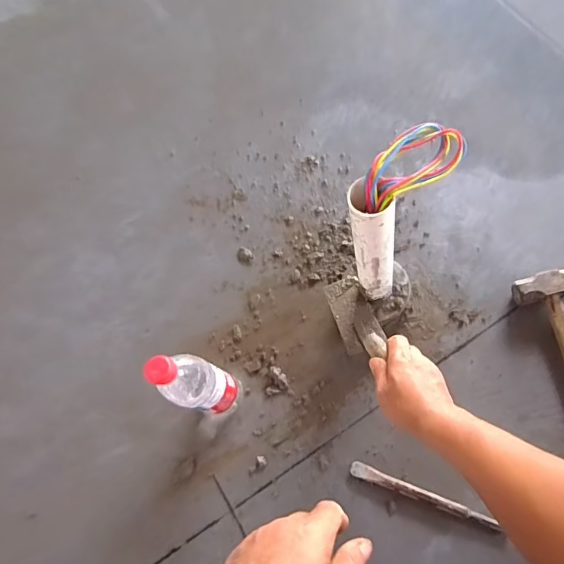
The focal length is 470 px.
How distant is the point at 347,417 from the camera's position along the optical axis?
2.284 ft

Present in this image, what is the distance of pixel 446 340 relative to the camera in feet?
2.298

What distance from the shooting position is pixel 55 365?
32.37 inches

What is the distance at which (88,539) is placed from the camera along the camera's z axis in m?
0.704

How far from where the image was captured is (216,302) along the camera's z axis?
81.9 centimetres

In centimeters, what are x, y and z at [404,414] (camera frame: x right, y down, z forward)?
(13.7, 14.6, 49.5)

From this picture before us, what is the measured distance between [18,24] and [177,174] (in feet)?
1.830

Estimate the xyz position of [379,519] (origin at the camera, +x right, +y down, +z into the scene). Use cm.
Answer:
(14.0, 33.4, 63.4)

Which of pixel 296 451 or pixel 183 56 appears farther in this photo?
pixel 183 56

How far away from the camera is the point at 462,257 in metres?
0.748

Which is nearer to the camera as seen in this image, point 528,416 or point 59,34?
point 528,416

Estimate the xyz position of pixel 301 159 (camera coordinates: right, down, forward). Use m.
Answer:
(0.043, -0.228, 0.884)

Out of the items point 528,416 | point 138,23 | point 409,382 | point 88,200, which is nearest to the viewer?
point 409,382

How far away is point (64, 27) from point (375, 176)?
0.956m

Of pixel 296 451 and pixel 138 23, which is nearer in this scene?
pixel 296 451

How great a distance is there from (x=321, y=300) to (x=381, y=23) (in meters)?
0.639

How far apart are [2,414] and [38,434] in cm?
6.5

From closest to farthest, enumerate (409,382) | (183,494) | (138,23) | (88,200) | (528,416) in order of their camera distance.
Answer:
(409,382)
(528,416)
(183,494)
(88,200)
(138,23)

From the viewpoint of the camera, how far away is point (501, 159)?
800 mm

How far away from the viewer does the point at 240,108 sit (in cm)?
96.1

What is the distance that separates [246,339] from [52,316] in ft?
1.159

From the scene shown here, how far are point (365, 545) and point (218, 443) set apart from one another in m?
0.390

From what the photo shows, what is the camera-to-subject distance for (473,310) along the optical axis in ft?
2.329
